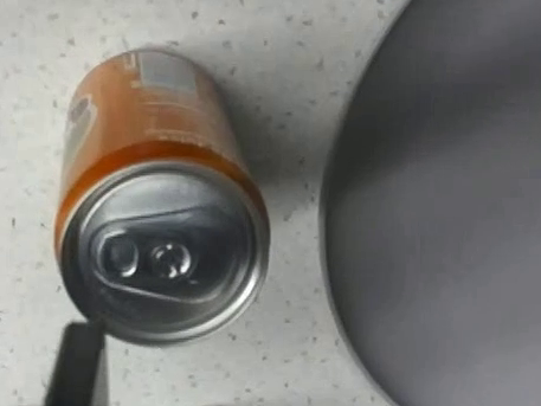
[request] What's the minimum gripper opening that fits around the orange can in cm?
[reply] 5.1
